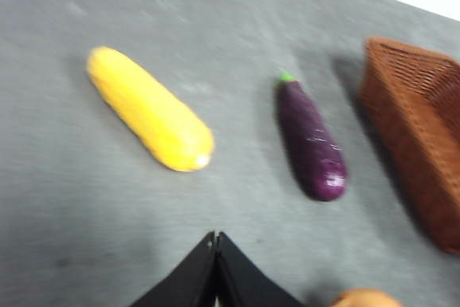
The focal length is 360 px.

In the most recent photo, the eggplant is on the right.
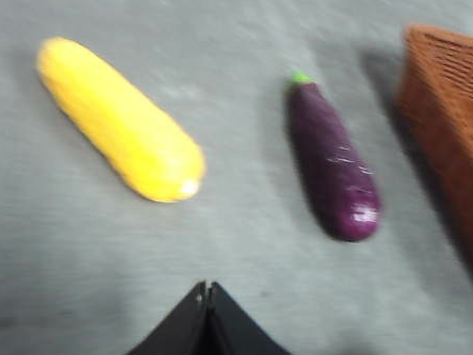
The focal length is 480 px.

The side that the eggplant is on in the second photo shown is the right.
